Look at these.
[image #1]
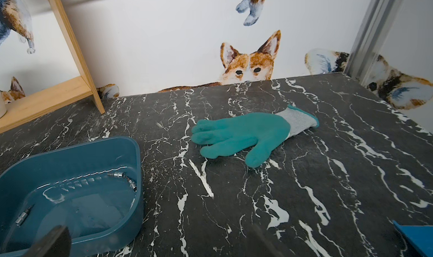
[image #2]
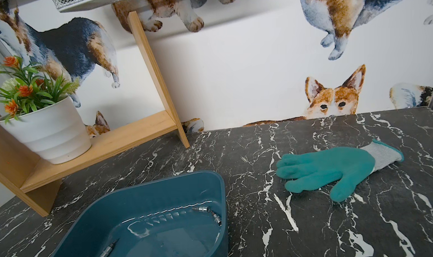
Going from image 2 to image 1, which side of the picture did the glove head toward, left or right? left
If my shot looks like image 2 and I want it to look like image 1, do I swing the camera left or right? right
